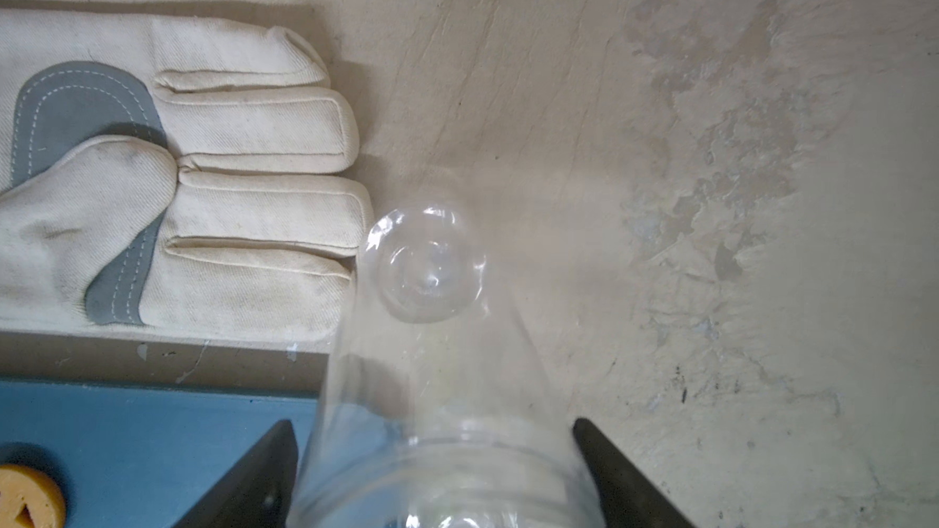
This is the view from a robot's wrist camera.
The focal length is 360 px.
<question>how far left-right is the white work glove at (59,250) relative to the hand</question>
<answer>For the white work glove: 160 millimeters to the left.</answer>
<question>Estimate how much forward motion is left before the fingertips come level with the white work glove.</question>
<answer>That'd be 70 millimeters.</answer>
